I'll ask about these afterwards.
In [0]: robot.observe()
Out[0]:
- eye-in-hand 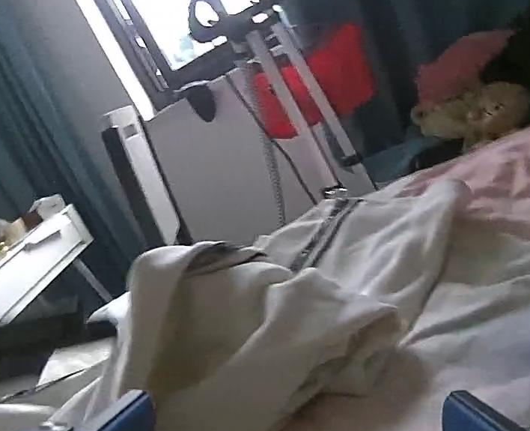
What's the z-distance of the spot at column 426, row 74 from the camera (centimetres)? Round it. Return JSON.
{"value_cm": 145}
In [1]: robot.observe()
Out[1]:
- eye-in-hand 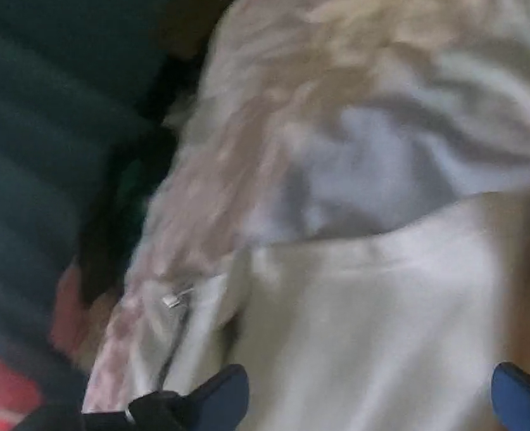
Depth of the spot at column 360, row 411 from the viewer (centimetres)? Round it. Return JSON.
{"value_cm": 24}
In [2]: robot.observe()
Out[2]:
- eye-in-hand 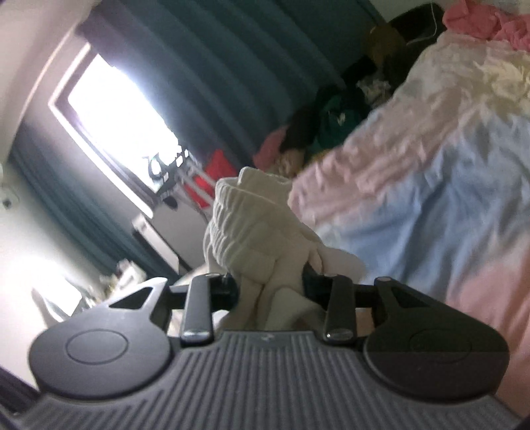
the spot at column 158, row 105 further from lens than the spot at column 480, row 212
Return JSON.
{"value": true}
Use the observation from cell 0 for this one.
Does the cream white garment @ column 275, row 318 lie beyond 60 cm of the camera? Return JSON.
{"value": false}
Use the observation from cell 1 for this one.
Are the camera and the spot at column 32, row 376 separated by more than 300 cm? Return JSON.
{"value": false}
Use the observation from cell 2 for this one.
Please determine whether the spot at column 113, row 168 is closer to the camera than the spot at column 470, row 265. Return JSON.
{"value": false}
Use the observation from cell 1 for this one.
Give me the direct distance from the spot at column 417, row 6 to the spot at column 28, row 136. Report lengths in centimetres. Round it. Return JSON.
{"value_cm": 157}
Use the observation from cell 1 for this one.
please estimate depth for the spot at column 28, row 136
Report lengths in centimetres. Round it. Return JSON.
{"value_cm": 158}
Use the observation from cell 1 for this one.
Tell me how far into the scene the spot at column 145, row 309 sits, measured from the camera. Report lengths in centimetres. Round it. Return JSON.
{"value_cm": 60}
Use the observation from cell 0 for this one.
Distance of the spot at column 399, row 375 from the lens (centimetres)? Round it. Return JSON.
{"value_cm": 41}
